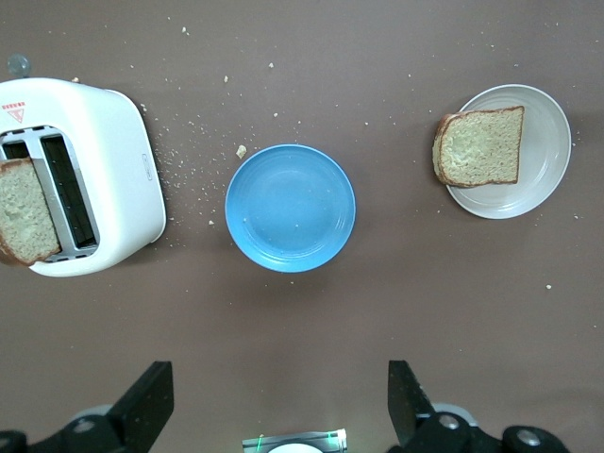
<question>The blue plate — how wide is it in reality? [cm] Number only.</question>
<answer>19.8</answer>
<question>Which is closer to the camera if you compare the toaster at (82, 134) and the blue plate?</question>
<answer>toaster</answer>
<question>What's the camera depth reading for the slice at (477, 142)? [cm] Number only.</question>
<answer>52.5</answer>
